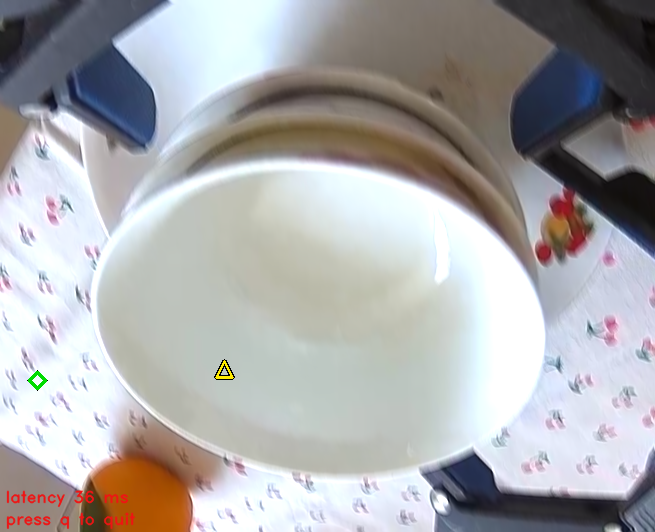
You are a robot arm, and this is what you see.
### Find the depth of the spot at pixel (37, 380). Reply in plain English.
It's roughly 0.354 m from the lens.

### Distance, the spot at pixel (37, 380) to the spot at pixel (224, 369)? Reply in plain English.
The distance is about 0.266 m.

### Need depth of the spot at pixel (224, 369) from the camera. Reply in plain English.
It's about 0.152 m away.

